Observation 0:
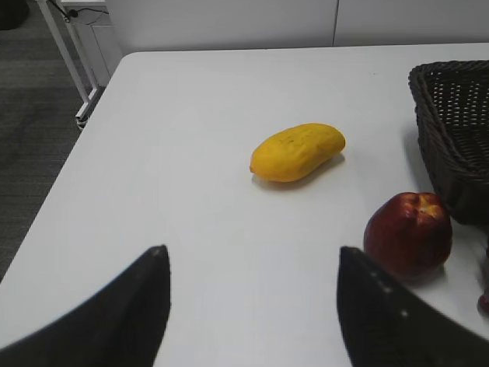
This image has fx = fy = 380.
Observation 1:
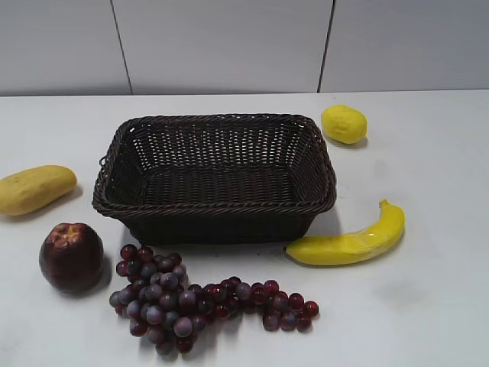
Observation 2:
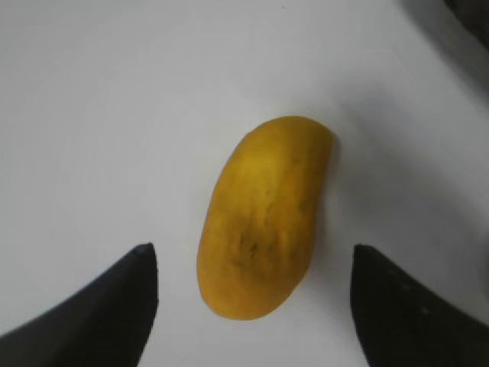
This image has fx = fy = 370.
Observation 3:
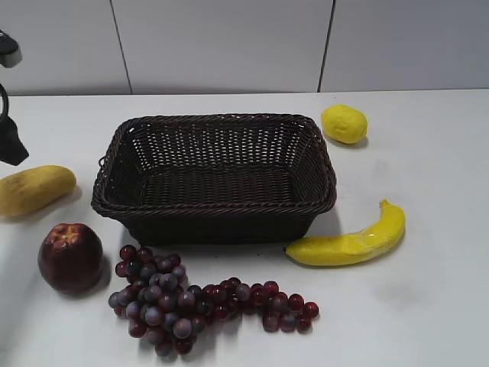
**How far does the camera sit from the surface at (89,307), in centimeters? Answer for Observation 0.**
Close to 8.4 cm.

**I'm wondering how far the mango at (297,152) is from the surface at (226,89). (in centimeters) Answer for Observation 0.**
I'd say 22.8 cm.

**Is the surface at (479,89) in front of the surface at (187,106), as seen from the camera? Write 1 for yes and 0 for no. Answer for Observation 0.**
1

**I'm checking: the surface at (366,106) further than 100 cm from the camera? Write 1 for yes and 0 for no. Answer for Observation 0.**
0

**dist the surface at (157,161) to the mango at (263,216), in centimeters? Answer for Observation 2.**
Roughly 10.1 cm in a straight line.

